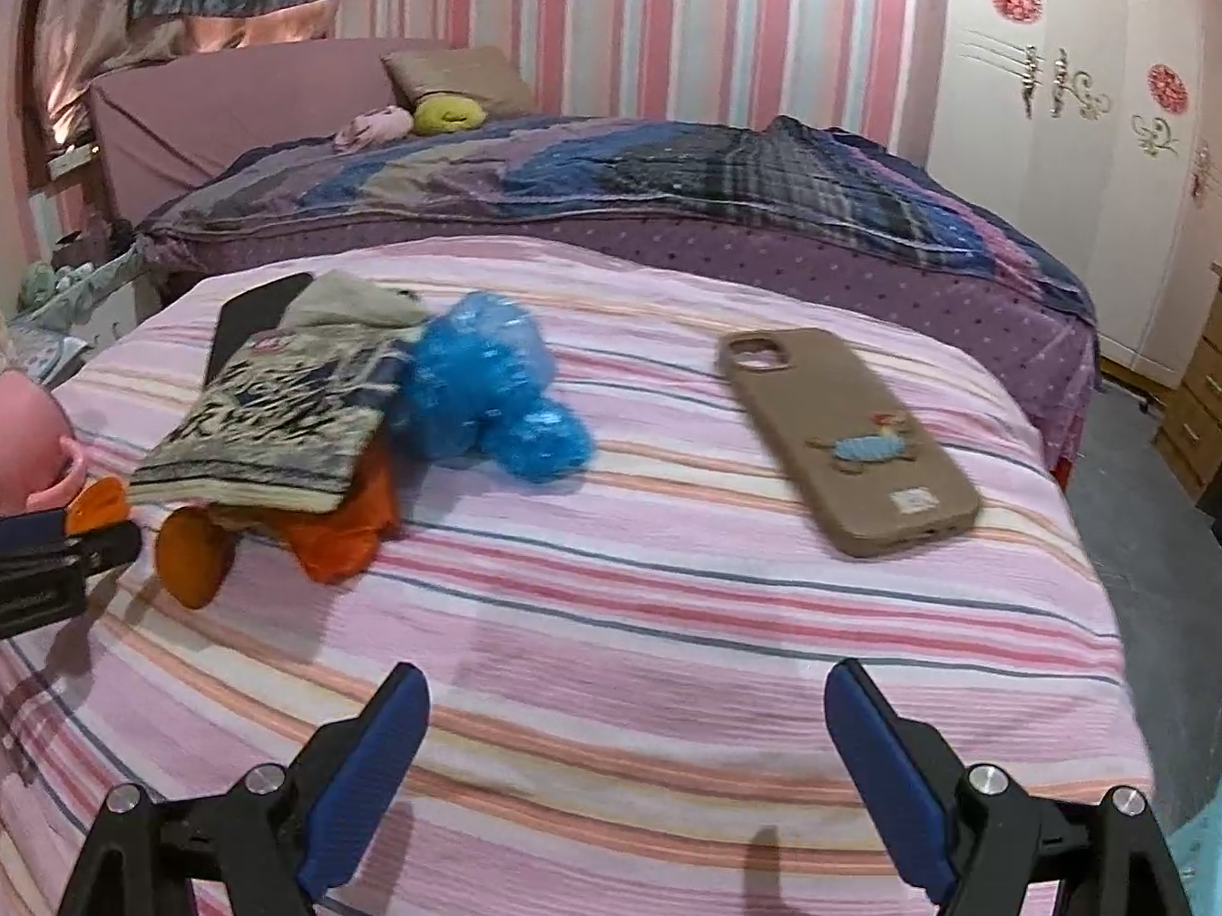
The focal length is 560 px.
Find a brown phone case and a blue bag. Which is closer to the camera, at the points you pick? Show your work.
Brown phone case: pixel (848, 439), depth ≈ 21.9 cm
Blue bag: pixel (485, 394), depth ≈ 19.7 cm
Depths: 19.7 < 21.9
Closer: blue bag
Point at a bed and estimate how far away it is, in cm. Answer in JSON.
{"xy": [622, 176], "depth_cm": 75.3}
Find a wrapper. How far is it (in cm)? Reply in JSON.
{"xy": [276, 421], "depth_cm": 16.0}
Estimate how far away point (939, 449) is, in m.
0.215
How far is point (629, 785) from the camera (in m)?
0.129
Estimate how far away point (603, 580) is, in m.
0.177
